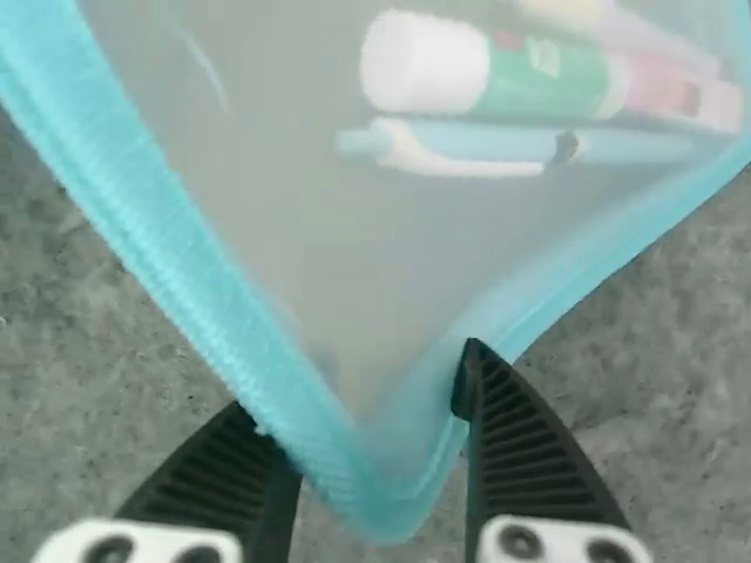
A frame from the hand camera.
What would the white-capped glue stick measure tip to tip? 8.0 cm
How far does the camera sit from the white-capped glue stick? 16.2 cm
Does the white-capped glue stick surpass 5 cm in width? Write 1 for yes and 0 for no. 0
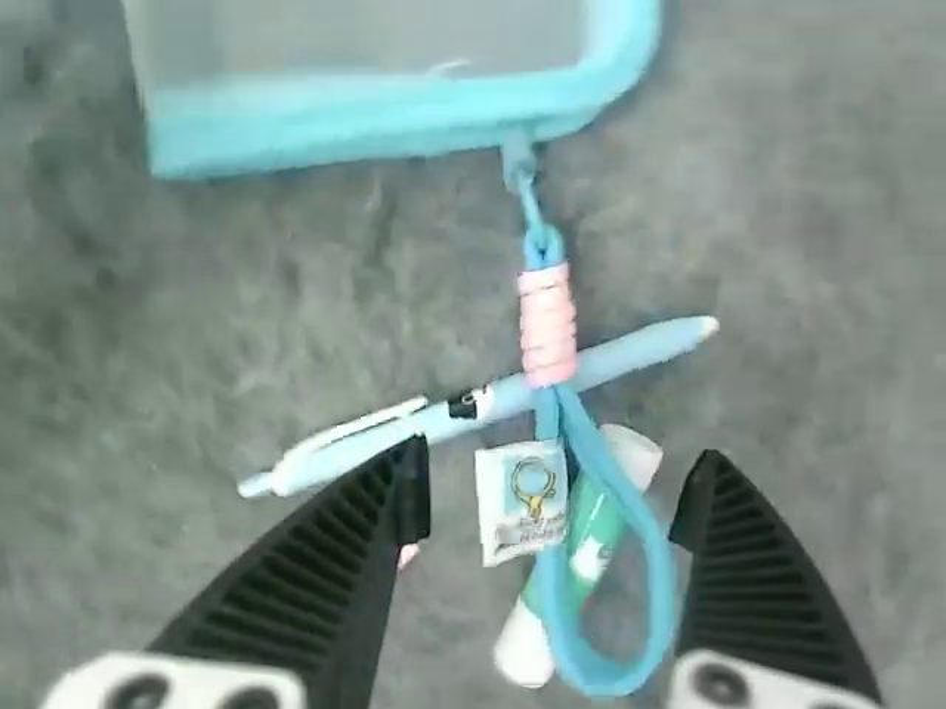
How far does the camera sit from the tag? 18.6 cm
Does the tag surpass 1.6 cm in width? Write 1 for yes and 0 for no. 1
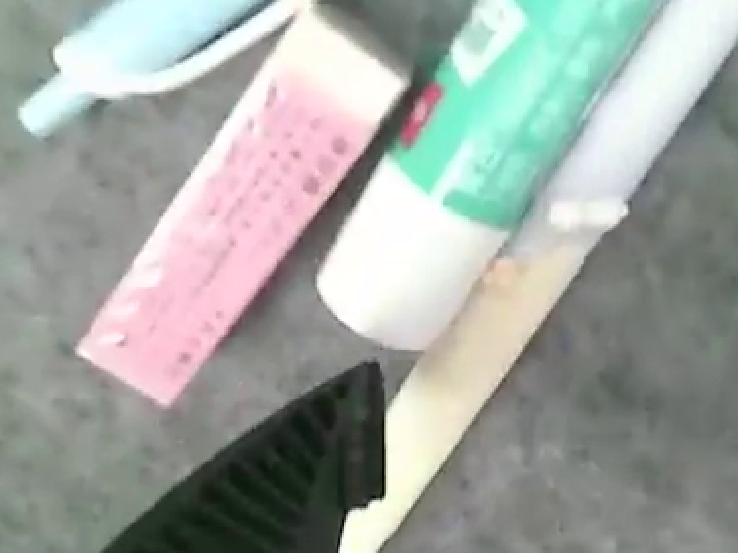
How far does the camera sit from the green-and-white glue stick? 11.0 cm
